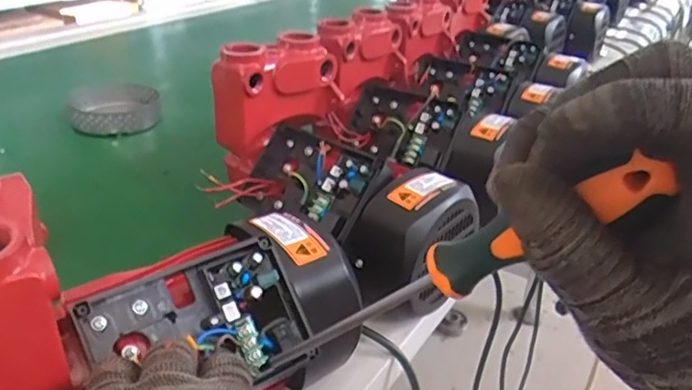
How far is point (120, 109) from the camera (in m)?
0.88
